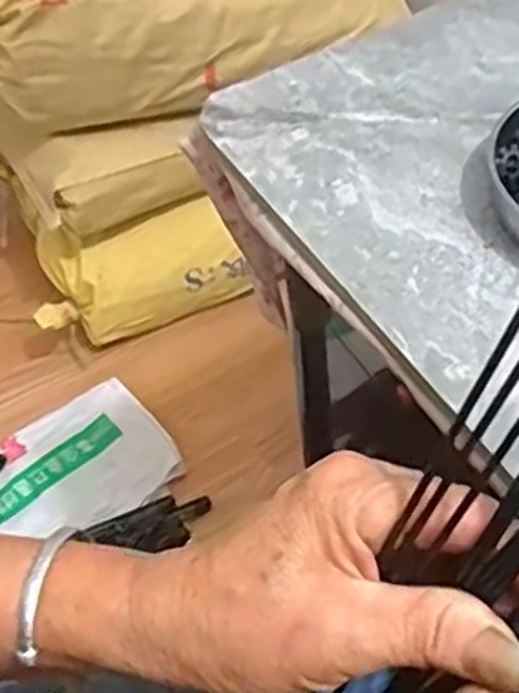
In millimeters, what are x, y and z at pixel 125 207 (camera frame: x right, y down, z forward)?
(-191, -197, 1313)

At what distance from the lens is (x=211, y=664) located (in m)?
0.249

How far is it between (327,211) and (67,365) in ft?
3.433

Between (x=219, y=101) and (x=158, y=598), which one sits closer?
(x=158, y=598)

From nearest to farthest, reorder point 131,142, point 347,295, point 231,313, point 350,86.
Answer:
point 347,295 → point 350,86 → point 131,142 → point 231,313

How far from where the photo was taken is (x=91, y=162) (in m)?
1.293

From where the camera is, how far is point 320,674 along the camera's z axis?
0.782 feet

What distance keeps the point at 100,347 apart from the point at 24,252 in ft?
0.800

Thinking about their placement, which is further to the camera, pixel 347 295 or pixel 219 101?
pixel 219 101

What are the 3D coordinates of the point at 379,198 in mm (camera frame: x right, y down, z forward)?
(69, -83, 502)

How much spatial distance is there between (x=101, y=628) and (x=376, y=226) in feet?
0.960

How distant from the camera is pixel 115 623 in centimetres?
26.4

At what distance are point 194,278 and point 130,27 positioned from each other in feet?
1.286

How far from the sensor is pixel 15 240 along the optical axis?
5.304 feet

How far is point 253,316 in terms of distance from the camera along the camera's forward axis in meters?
1.497

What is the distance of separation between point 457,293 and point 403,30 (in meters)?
0.237

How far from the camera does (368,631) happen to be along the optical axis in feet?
0.779

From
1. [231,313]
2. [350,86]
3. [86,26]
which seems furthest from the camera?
[231,313]

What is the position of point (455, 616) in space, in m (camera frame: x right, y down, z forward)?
(0.057, 0.078, 0.242)

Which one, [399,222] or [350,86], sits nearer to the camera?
[399,222]

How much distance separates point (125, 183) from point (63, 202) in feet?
0.298

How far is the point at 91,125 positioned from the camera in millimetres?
1284

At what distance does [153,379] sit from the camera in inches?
58.14
